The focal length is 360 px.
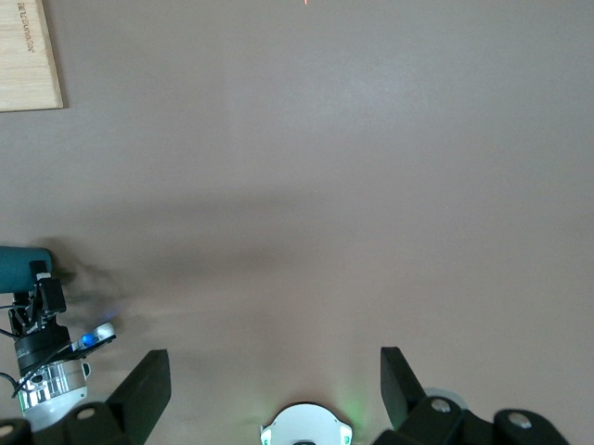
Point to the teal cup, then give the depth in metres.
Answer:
[24, 264], 0.555 metres

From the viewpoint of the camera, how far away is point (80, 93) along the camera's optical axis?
0.590m

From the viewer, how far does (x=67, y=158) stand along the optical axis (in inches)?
24.28

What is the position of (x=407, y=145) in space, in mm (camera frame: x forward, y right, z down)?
(604, 183, -133)

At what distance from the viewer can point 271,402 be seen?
2.412 ft

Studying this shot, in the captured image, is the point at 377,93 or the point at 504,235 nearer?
the point at 377,93

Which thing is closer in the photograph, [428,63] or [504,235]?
[428,63]

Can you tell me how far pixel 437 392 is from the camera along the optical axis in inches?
28.33

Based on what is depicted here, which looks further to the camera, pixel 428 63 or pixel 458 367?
pixel 458 367

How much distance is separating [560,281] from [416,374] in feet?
1.053

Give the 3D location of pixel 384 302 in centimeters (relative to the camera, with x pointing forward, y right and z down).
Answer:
(67.6, 16.1, 14.8)

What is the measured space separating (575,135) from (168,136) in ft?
2.247

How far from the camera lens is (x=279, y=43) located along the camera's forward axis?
56.8 centimetres

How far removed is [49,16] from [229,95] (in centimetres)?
30.4

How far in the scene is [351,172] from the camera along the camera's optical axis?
0.616 m

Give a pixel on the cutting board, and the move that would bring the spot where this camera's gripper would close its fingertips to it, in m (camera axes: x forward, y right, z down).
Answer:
(27, 56), offset (0.402, -0.421, -0.327)

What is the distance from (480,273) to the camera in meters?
0.659

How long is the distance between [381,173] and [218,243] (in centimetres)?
31.4

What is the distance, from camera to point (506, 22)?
0.556m
